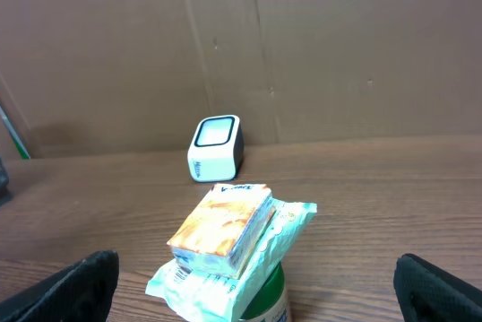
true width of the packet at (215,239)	0.05 m
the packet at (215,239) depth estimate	0.19 m
